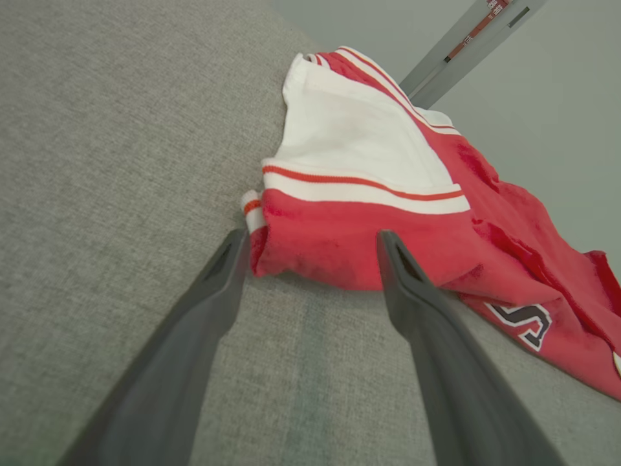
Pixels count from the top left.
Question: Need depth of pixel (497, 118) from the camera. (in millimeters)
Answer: That's 617 millimeters.

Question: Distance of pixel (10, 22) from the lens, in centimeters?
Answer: Around 12 centimeters.

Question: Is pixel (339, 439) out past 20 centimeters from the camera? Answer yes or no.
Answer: no

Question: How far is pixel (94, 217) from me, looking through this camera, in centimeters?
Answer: I'd estimate 10 centimeters.

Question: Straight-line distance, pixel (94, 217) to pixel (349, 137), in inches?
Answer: The distance is about 5 inches.

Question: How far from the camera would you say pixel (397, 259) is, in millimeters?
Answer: It's 91 millimeters away.

